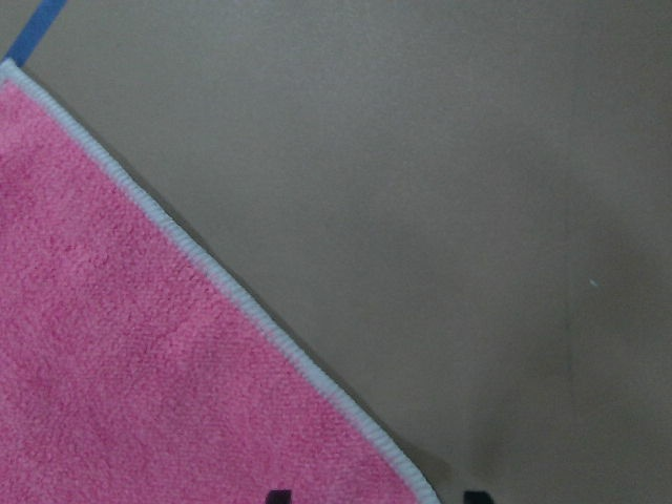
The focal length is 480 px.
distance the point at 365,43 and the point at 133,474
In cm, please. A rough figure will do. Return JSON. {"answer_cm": 19}
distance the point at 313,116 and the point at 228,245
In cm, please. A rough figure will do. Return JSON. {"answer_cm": 6}
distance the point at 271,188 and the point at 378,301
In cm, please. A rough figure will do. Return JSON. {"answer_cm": 6}
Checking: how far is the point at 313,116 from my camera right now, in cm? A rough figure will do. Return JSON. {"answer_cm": 17}
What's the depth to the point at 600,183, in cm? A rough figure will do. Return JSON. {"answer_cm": 15}
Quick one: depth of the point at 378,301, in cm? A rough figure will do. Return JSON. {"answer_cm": 17}
